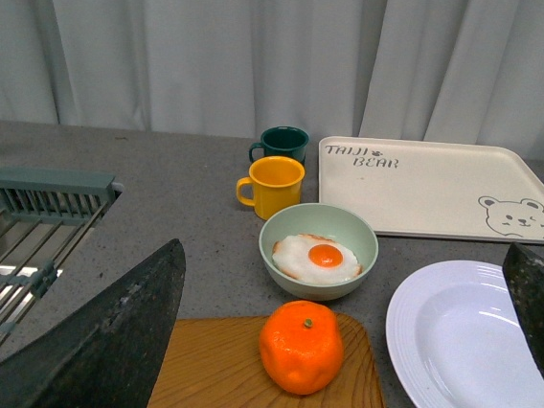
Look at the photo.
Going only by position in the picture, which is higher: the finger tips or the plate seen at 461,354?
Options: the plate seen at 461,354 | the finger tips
the finger tips
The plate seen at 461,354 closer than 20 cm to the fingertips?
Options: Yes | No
No
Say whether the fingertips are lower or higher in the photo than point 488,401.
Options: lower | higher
higher
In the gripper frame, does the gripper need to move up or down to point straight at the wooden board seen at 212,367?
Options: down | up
down
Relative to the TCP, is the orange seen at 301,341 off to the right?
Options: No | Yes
No
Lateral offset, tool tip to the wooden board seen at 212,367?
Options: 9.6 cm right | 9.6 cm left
9.6 cm left
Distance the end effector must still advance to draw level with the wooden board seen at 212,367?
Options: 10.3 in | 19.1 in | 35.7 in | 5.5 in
5.5 in
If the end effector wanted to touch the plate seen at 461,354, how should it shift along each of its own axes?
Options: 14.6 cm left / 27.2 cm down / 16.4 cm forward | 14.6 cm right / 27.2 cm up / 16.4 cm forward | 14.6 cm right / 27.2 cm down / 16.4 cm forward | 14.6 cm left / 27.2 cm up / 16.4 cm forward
14.6 cm right / 27.2 cm down / 16.4 cm forward
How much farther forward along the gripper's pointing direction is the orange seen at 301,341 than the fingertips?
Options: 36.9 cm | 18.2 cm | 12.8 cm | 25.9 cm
12.8 cm
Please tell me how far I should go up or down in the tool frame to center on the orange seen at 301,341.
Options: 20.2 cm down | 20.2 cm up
20.2 cm down
